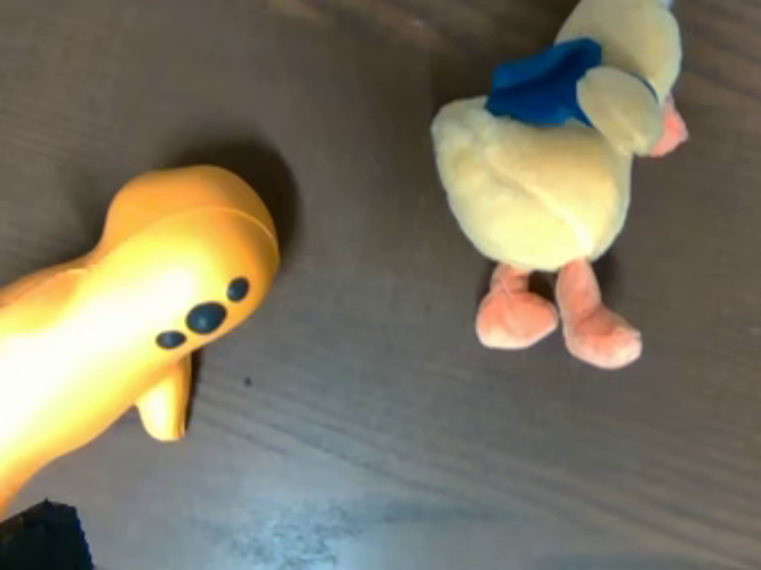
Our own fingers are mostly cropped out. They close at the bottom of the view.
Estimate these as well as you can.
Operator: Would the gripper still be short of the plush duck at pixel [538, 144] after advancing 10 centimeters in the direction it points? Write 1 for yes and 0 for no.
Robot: 1
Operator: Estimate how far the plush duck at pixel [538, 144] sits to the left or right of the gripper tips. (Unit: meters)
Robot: 0.039 meters to the right.
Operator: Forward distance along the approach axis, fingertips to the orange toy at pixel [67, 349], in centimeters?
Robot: 13.8 centimeters.
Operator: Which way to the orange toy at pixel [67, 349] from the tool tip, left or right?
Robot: Left.
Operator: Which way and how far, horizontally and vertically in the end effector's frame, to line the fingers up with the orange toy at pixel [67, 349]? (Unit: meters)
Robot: 0.118 meters to the left, 0.055 meters down.
